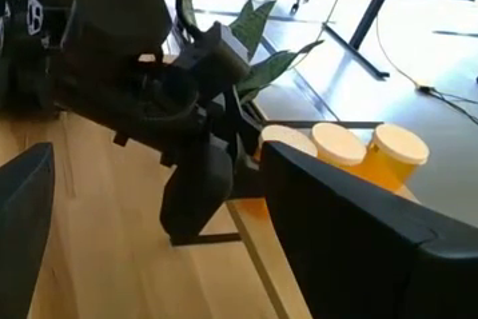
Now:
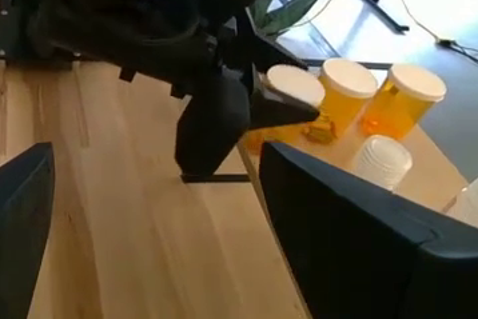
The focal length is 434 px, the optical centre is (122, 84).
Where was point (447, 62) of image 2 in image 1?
[428, 107]
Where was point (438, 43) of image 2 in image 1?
[418, 89]
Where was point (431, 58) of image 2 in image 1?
[412, 104]
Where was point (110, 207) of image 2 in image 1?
[95, 262]
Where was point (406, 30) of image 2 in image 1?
[387, 76]
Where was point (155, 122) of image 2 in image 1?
[141, 173]
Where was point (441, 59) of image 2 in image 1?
[422, 105]
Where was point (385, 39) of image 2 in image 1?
[367, 85]
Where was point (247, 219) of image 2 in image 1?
[234, 274]
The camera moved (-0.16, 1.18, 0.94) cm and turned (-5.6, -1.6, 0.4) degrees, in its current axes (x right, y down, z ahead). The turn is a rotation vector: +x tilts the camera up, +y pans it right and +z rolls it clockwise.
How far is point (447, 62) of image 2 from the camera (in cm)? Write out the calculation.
Same point in image 1: (428, 107)
Lens distortion: small
Without the rotation = (428, 107) rotated by (5.6, 1.6, -0.4) degrees = (446, 62)
Disparity in x = 446 - 447 = -1 px, too small to triangulate
Estimated depth: about 259.5 cm
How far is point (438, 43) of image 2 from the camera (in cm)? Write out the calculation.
Same point in image 1: (418, 89)
Lens distortion: small
Without the rotation = (418, 89) rotated by (5.6, 1.6, -0.4) degrees = (437, 44)
Disparity in x = 437 - 438 = -1 px, too small to triangulate
Estimated depth: about 275.7 cm
